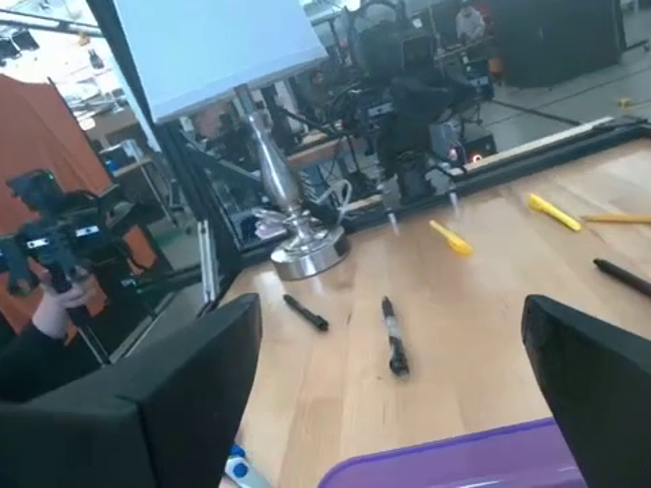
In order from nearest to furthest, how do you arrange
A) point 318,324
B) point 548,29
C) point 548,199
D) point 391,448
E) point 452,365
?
point 391,448, point 452,365, point 318,324, point 548,199, point 548,29

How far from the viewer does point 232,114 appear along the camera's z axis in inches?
23.77

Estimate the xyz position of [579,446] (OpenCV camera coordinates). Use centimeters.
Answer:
(5.0, 4.0, 8.3)

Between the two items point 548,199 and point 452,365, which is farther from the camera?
point 548,199

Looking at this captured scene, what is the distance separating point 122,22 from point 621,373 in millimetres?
671

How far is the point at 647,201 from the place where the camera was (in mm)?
472

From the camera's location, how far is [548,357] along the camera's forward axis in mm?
93

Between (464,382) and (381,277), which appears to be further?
(381,277)

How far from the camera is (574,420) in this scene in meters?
0.08

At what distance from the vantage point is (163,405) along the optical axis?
6.5 centimetres

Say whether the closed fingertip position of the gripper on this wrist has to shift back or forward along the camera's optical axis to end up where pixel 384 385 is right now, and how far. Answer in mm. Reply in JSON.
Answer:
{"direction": "forward", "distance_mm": 267}

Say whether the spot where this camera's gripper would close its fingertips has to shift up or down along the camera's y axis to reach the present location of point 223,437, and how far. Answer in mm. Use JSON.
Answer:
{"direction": "down", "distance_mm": 18}

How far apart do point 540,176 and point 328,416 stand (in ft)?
1.69

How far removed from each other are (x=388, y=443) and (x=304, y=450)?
0.226 feet

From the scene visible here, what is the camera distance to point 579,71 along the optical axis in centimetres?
472.0

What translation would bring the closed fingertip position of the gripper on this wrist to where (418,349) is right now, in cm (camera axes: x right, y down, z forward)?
(6.7, 7.8, 29.3)

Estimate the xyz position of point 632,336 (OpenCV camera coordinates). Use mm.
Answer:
(56, 17, 76)

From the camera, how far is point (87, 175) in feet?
9.28

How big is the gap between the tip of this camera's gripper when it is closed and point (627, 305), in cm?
32.0

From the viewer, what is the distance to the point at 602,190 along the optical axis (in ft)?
1.77

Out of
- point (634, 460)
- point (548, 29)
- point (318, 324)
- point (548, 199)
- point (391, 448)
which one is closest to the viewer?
point (634, 460)

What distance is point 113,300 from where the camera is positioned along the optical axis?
0.86 metres

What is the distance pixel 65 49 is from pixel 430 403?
4832mm

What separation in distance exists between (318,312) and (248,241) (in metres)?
0.31

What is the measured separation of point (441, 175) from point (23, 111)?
8.309 ft

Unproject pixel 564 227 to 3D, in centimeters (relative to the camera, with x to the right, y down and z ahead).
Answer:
(28.1, -2.0, 49.8)

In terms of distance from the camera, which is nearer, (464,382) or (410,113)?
(464,382)
